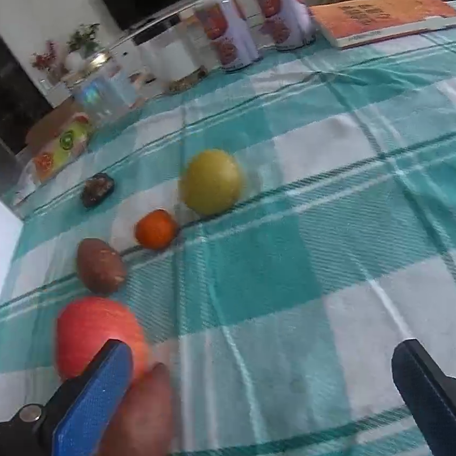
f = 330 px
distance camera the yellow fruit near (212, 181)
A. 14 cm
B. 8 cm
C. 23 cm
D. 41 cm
C.
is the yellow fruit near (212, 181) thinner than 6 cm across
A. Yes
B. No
A.
